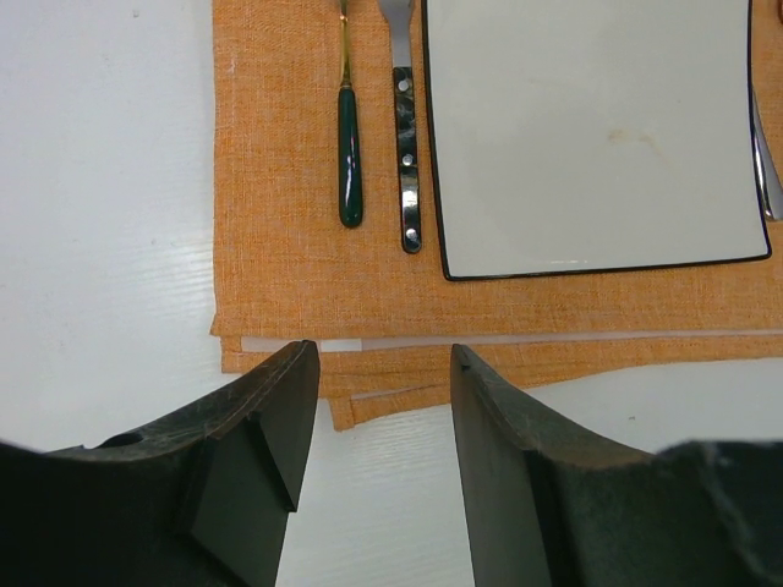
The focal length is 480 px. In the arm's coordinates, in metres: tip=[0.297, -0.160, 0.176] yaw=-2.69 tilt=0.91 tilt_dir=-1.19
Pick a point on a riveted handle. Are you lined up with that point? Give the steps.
Riveted handle: at (406, 160)
Spot straight below the gripper: (371, 327)
Error right in the picture ≈ 0.022 m
Error up in the picture ≈ 0.105 m
Picture right, in the arm's axes = (cos(yaw), sin(yaw)) = (cos(-2.69), sin(-2.69)) = (-0.900, -0.436)
Picture up, in the arm's axes = (-sin(yaw), cos(yaw)) = (0.436, -0.900)
Move = error right * picture right + error up * picture up = 0.022 * (-0.900, -0.436) + 0.105 * (0.436, -0.900) = (0.026, -0.104) m
Goal = tip + move = (0.297, -0.160) + (0.026, -0.104) = (0.323, -0.264) m
Distance to move = sqrt(0.026^2 + (-0.104)^2) = 0.107 m
Lined up (within 0.02 m)? 0.107 >= 0.02, so no
